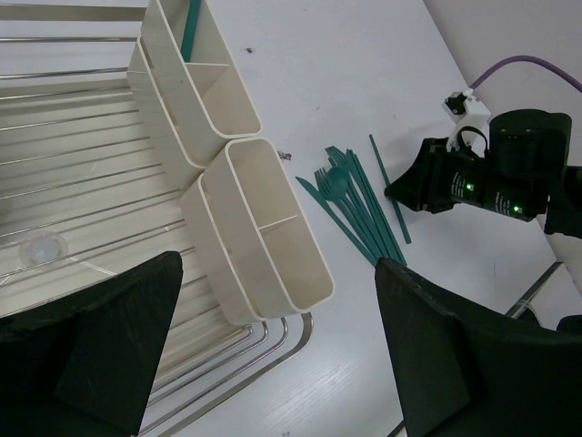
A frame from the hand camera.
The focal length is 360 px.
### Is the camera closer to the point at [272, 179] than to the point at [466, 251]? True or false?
true

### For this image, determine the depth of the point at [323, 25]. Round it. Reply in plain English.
From where the picture was taken, the point at [323, 25] is about 61 centimeters away.

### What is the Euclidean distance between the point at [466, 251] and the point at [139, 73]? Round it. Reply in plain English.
The distance from the point at [466, 251] to the point at [139, 73] is 57 centimeters.

